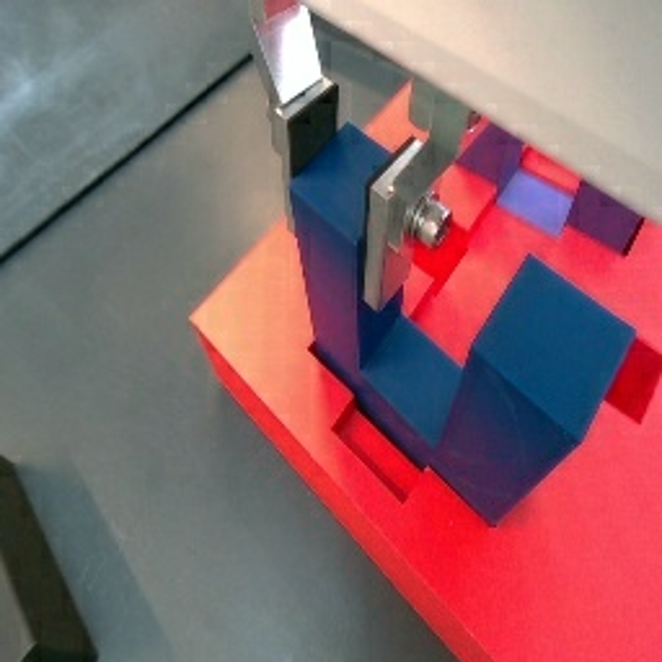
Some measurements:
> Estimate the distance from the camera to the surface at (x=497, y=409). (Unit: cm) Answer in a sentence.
In this image, the depth of the surface at (x=497, y=409) is roughly 11.6 cm.
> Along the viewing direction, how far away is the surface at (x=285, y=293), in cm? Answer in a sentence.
The camera depth at the surface at (x=285, y=293) is 22.3 cm.
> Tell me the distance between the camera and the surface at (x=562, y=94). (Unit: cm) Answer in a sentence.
The depth of the surface at (x=562, y=94) is 6.1 cm.
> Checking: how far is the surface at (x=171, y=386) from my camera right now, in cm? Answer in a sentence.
Looking through the camera, the surface at (x=171, y=386) is about 26.9 cm away.
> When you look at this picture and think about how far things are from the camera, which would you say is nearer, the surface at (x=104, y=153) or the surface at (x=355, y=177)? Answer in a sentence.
Depth-wise, of the surface at (x=104, y=153) and the surface at (x=355, y=177), the nearer is the surface at (x=355, y=177).
